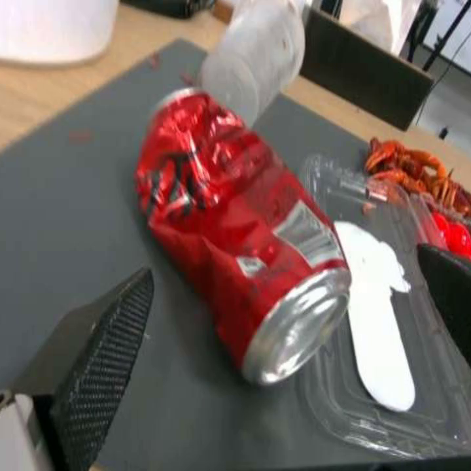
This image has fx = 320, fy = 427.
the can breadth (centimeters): 7.1
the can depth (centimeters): 15.3
